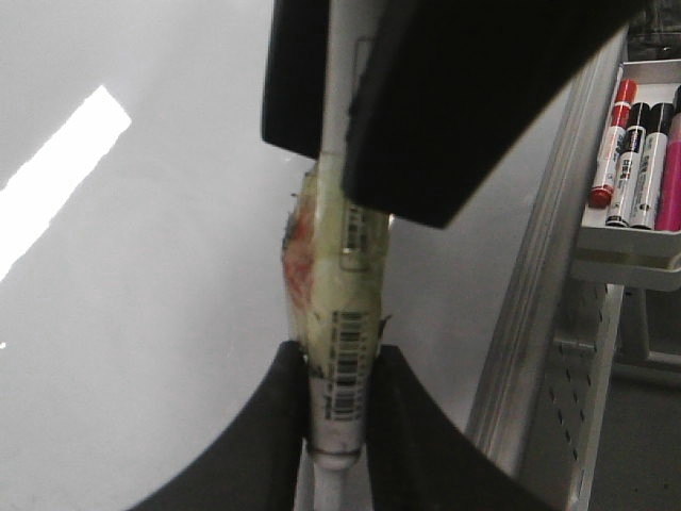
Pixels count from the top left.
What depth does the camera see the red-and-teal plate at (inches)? I don't see any red-and-teal plate in this image.
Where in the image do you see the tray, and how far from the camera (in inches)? <629, 249>, 15.9 inches
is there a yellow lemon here nope
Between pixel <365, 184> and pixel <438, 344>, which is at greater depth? Pixel <438, 344> is the farther one.
